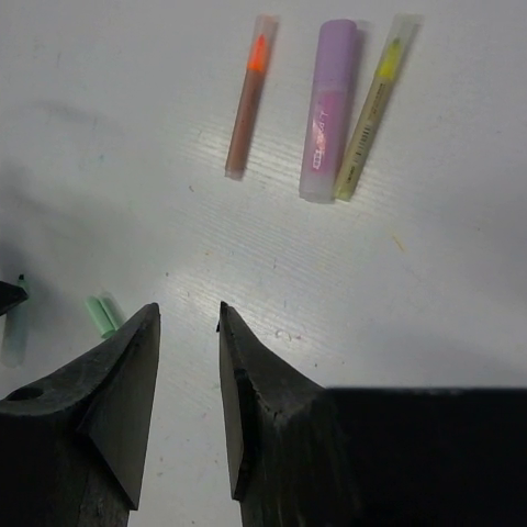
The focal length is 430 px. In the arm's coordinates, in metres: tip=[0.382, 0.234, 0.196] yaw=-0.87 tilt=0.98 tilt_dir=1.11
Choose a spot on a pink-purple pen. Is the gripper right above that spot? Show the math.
Pink-purple pen: pixel (324, 143)
Going straight down, the gripper lands at: (328, 286)
Gap right in the image ~ 0.002 m
Gap up in the image ~ 0.097 m
Image right, in the arm's axes = (cos(yaw), sin(yaw)) = (cos(-0.87), sin(-0.87)) = (0.645, -0.764)
Image up, in the arm's axes = (-sin(yaw), cos(yaw)) = (0.764, 0.645)
Move = gap right * image right + gap up * image up = 0.002 * (0.645, -0.764) + 0.097 * (0.764, 0.645) = (0.075, 0.061) m
New position = tip + move = (0.382, 0.234) + (0.075, 0.061) = (0.457, 0.295) m
Length of the move = sqrt(0.075**2 + 0.061**2) = 0.097 m
Lined up (within 0.02 m)? 0.097 >= 0.02, so no
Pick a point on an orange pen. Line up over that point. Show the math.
Orange pen: pixel (266, 24)
Going straight down, the gripper lands at: (328, 286)
Gap right in the image ~ -0.043 m
Gap up in the image ~ 0.193 m
Image right, in the arm's axes = (cos(yaw), sin(yaw)) = (cos(-0.87), sin(-0.87)) = (0.645, -0.764)
Image up, in the arm's axes = (-sin(yaw), cos(yaw)) = (0.764, 0.645)
Move = gap right * image right + gap up * image up = -0.043 * (0.645, -0.764) + 0.193 * (0.764, 0.645) = (0.120, 0.157) m
New position = tip + move = (0.382, 0.234) + (0.120, 0.157) = (0.502, 0.391) m
Length of the move = sqrt(0.120**2 + 0.157**2) = 0.198 m
Lined up before moving (within 0.02 m)? 0.198 >= 0.02, so no
